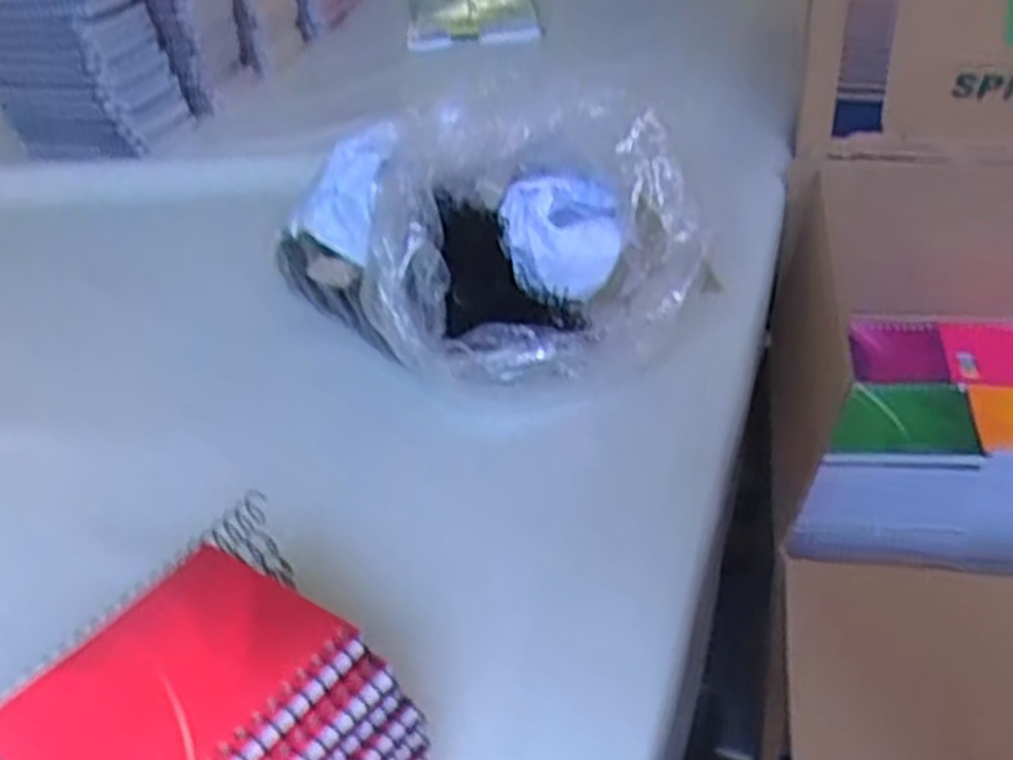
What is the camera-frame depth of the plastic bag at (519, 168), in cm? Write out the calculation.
Opposite edges: (275, 252), (704, 235)
True span parallel to the image plane ≈ 24.7 cm
Span in pixels = √((704 - 275)² + (252 - 235)²) = 429 px
Focal length ≈ 990 px
Distance = focal length × true span / span in pixels = 990 × 24.7 / 429 = 57.0 cm
